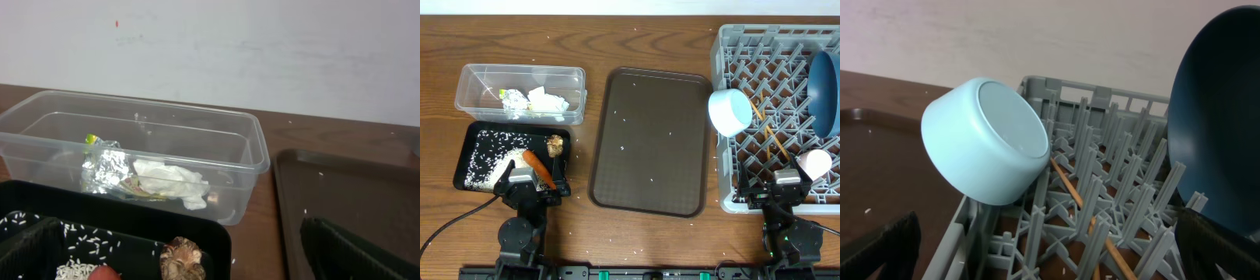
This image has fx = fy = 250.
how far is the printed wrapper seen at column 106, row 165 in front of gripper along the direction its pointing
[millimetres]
170 mm
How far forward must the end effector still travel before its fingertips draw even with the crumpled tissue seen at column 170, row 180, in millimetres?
164 mm
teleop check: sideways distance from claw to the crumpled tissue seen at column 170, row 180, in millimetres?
left 15 mm
